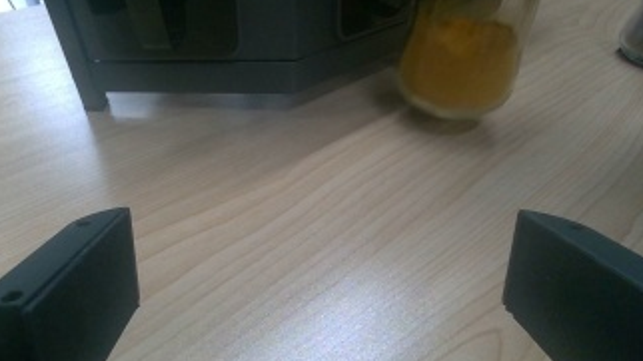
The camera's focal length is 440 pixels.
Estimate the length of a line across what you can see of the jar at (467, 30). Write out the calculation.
Actual size ≈ 5.5 cm
Edges: (415, 14), (522, 48)
Apparent size = √((522 - 415)² + (48 - 14)²) = 112 px
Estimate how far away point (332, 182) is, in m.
0.21
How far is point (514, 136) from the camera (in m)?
0.24
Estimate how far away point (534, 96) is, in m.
0.28
